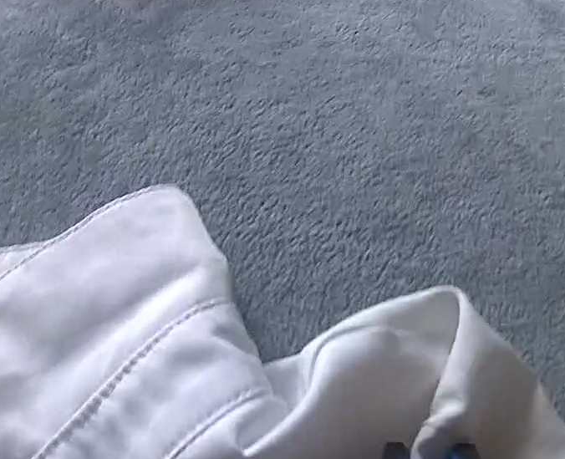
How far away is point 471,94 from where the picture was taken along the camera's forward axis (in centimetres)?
27.0

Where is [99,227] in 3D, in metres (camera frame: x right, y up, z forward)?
(-0.052, 0.002, 0.174)

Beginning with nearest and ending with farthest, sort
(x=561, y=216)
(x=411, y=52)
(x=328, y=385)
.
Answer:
(x=328, y=385), (x=561, y=216), (x=411, y=52)

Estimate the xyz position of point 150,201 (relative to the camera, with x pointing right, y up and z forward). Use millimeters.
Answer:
(-38, 9, 181)

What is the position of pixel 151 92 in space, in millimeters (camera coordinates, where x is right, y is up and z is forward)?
(-54, 55, 247)

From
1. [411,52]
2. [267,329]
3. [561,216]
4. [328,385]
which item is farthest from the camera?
[411,52]

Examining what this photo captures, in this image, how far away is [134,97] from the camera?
0.804 feet

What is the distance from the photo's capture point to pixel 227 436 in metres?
0.125

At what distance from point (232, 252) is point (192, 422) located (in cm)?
7.6

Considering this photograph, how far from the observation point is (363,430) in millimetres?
130

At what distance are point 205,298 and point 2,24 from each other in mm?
207

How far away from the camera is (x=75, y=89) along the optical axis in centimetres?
24.7

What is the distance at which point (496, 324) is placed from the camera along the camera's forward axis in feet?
0.624

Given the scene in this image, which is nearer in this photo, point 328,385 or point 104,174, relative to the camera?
point 328,385

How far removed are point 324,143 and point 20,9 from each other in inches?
6.91

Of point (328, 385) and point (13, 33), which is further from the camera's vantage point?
point (13, 33)

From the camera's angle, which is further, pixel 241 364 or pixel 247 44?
pixel 247 44

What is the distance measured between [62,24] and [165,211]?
15.4 centimetres

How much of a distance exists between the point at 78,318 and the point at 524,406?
11.4cm

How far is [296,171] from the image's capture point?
0.743ft

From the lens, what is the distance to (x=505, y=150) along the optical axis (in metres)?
0.249

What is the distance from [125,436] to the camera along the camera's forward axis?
5.22 inches

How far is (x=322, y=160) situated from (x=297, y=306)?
0.066 meters
